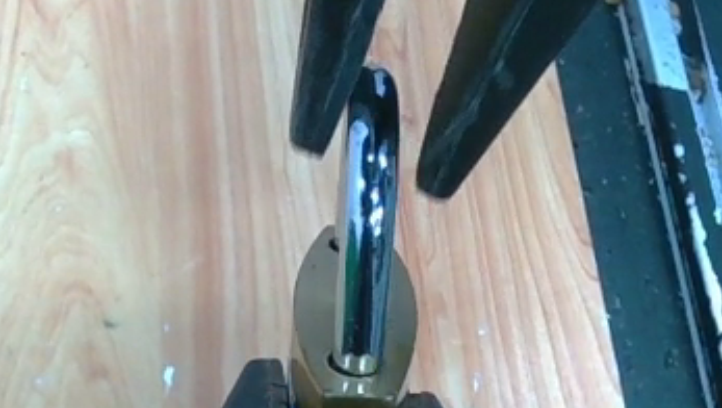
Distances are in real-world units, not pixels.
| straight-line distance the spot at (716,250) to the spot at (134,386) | 0.19 meters. |
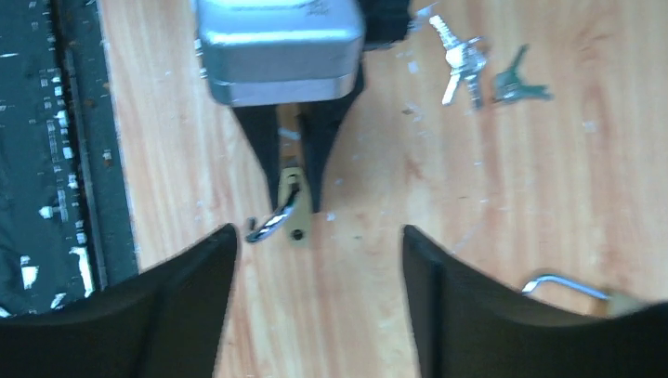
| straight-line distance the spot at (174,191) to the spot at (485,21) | 0.26 meters. |
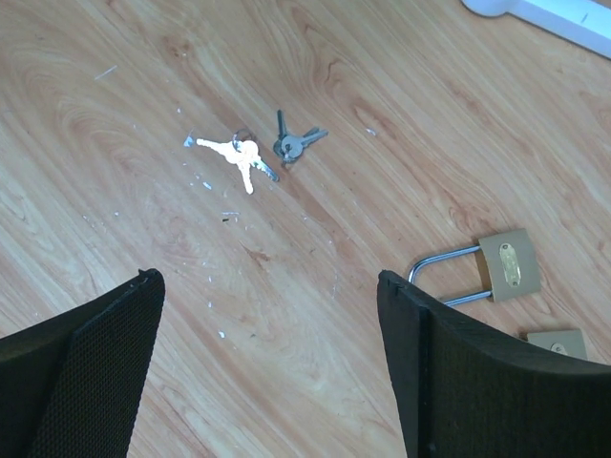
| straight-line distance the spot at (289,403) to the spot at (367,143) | 0.23 meters. |
